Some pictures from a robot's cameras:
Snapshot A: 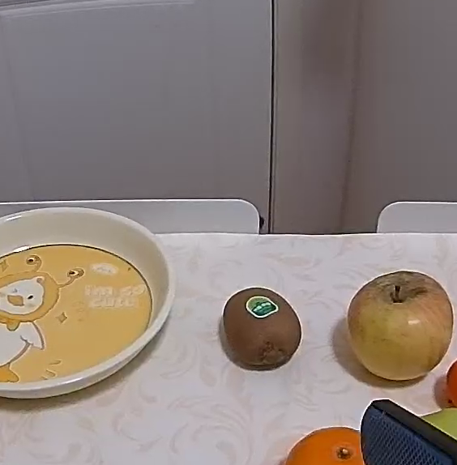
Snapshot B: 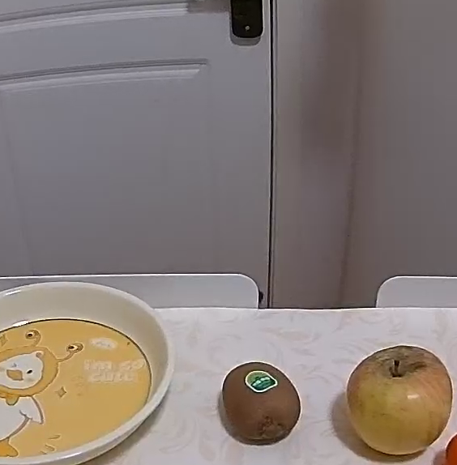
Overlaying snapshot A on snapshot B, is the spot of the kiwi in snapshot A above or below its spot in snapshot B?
above

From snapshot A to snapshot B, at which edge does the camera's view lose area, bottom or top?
bottom

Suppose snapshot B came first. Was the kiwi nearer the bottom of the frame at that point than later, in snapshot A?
yes

